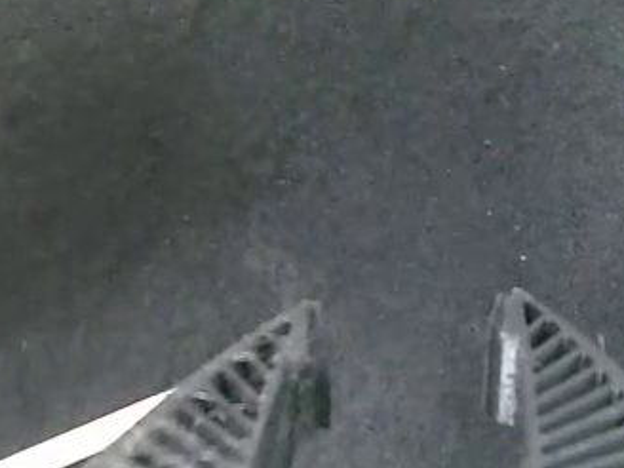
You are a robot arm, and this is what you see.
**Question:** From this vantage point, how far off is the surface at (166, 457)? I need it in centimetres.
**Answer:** 9.6

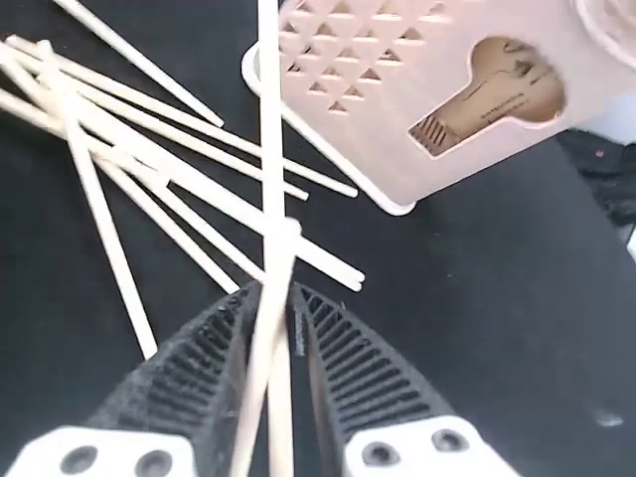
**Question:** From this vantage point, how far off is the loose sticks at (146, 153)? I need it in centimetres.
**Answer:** 22.6

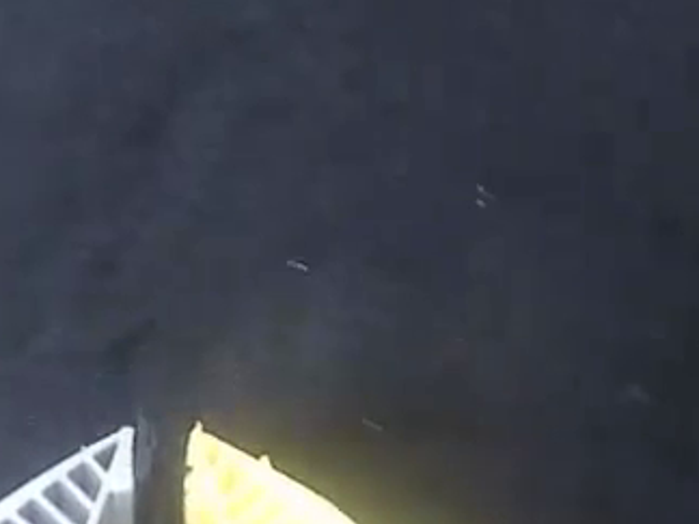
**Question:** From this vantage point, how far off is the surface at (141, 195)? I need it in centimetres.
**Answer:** 17.3

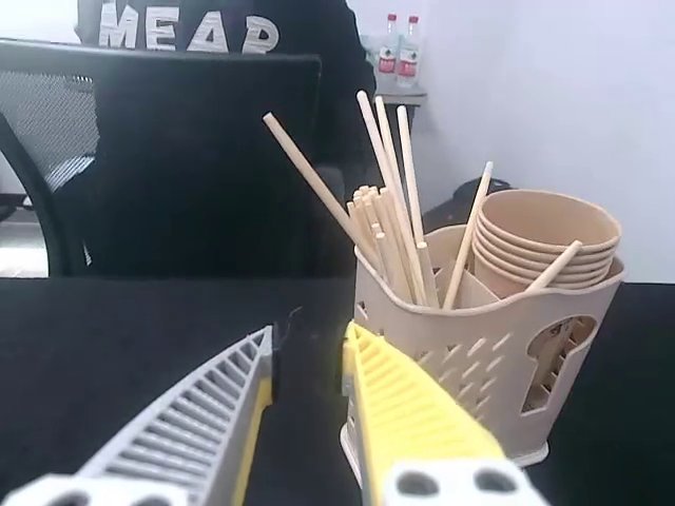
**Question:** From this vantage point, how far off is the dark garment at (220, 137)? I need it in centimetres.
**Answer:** 62.8

